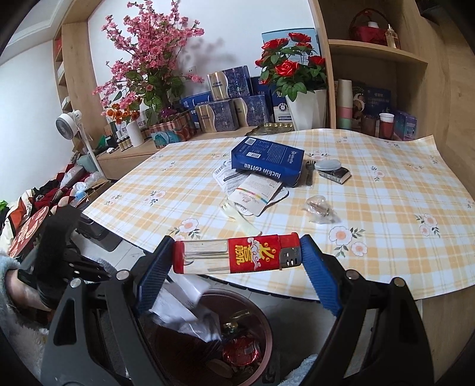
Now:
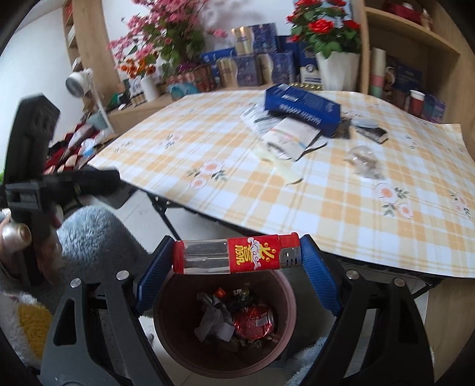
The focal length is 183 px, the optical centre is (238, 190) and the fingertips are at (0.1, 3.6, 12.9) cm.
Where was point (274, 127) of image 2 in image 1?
[240, 185]
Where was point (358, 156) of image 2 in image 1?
[313, 206]
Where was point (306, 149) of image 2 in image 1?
[268, 203]
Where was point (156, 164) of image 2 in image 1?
[144, 221]
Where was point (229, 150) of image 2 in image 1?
[204, 208]
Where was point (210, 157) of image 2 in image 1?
[188, 215]
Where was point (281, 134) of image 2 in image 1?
[245, 192]
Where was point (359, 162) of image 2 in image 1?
[313, 211]
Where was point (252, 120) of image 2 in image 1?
[222, 178]
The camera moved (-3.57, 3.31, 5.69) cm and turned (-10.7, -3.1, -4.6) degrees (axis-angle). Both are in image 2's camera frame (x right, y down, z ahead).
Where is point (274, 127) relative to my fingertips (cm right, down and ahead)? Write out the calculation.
Match in image 1: (240, 185)
Lens distortion: too large to triangulate
Depth ≈ 29.8 cm
Right of the camera ≈ 6.3 cm
Down from the camera ≈ -10.8 cm
From the fingertips = (right, down, depth) − fingertips = (6.3, -10.8, 29.8) − (0.1, 3.6, 12.9) = (6.2, -14.4, 16.9) cm
Is that point where the fingertips would close? no
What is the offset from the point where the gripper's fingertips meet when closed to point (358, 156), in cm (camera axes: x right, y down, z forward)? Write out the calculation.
Match in image 1: (313, 206)
Lens distortion: too large to triangulate
Depth ≈ 21.6 cm
Right of the camera ≈ 17.1 cm
Down from the camera ≈ -4.8 cm
From the fingertips = (right, down, depth) − fingertips = (17.1, -4.8, 21.6) − (0.1, 3.6, 12.9) = (17.0, -8.4, 8.7) cm
Is that point where the fingertips would close? no
